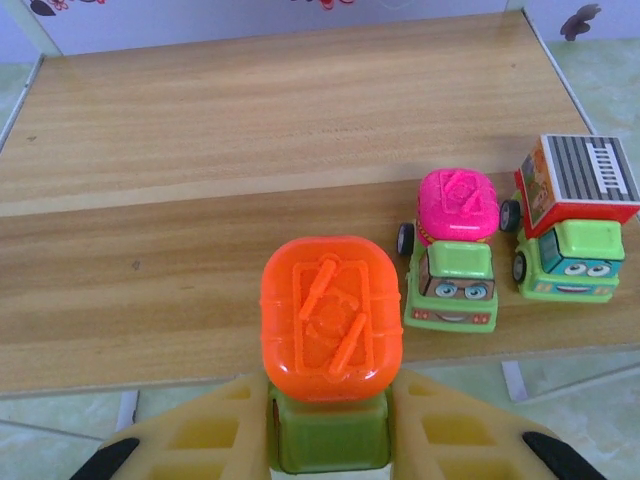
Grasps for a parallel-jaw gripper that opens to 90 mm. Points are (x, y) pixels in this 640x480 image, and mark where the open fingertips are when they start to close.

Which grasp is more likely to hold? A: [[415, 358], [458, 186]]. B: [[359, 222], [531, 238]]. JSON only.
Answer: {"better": "A", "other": "blocked"}

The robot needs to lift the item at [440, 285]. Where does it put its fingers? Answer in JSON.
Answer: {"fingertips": [[377, 258], [511, 270]]}

